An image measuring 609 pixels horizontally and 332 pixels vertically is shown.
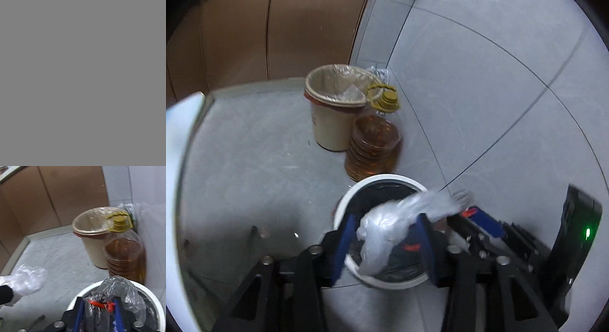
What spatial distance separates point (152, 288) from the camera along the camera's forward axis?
0.35 metres

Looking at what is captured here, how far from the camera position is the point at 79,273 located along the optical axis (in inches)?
28.95

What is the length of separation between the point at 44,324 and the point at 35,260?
0.56m

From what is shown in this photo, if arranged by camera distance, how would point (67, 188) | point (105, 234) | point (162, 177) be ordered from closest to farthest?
point (162, 177), point (105, 234), point (67, 188)

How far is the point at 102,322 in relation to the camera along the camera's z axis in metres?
0.10

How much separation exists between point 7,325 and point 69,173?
3.610 feet

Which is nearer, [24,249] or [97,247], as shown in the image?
[97,247]

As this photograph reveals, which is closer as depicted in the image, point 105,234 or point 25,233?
point 105,234

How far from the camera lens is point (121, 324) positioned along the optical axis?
67mm

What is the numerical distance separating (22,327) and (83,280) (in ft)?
1.52

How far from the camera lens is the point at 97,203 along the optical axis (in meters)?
0.91

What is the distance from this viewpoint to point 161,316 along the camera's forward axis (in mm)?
205

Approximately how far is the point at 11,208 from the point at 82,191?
2.306 ft

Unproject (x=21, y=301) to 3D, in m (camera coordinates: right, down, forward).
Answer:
(-0.415, 0.322, 0.697)

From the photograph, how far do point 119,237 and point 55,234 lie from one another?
2.608ft

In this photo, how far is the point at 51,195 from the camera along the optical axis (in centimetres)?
91.4

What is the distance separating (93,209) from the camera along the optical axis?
2.338 feet

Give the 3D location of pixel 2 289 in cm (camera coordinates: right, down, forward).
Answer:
(-7.9, 3.5, 9.7)

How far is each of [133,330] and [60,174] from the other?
97.2cm

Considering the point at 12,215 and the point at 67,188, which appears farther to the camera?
the point at 12,215

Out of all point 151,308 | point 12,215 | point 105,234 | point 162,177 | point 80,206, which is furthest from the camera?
point 12,215

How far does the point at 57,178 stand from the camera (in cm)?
81.5

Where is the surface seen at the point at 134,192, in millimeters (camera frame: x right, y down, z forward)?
(247, -299, 550)
